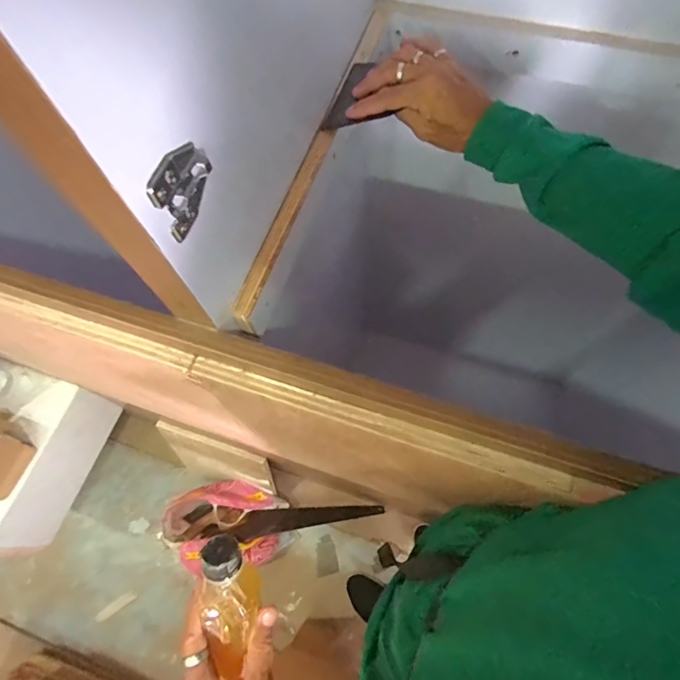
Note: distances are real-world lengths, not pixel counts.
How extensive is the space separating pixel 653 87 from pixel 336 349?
906mm

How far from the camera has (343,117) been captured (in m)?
0.472

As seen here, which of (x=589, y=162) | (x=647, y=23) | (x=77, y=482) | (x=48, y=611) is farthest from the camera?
(x=77, y=482)

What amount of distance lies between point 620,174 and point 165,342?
43.9 centimetres

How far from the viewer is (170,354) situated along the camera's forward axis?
41.6 centimetres

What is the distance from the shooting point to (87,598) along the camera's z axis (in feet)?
4.141

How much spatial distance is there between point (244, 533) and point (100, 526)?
1.447ft

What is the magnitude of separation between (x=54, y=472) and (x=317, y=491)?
84.0 cm

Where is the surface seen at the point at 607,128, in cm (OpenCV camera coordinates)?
(35.0, -27.7, 58.0)

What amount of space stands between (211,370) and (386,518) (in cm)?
105.2

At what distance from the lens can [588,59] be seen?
521mm

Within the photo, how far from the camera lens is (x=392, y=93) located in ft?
1.454

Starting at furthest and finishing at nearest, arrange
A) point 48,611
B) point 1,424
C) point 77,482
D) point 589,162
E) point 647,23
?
point 77,482
point 48,611
point 1,424
point 647,23
point 589,162

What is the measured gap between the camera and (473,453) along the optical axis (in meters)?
0.366

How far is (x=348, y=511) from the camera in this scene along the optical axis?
1306 millimetres

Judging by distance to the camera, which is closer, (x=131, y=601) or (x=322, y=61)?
(x=322, y=61)

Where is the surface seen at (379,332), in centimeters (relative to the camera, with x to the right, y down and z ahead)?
(11.2, -2.0, 124.0)

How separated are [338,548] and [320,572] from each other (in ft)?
0.264

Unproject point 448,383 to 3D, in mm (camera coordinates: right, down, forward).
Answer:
(307, 122, 1246)

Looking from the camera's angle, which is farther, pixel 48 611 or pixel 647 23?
pixel 48 611

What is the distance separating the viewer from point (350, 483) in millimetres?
1312

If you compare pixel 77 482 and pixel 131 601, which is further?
pixel 77 482

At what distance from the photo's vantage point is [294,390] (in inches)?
15.57
